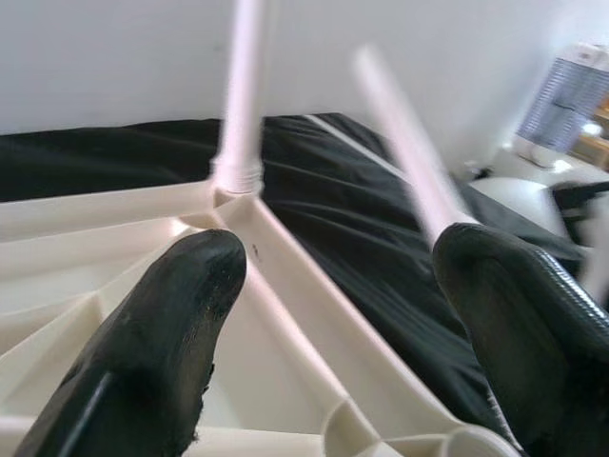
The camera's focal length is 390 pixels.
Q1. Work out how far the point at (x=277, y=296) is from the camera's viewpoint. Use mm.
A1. 310

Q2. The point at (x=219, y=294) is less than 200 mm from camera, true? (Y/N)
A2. Y.

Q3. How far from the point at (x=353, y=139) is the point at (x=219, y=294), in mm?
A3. 649

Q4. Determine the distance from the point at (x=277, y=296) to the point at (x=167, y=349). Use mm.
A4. 252

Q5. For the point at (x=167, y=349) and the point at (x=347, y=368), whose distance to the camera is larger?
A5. point at (x=347, y=368)

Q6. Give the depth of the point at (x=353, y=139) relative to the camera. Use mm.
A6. 698

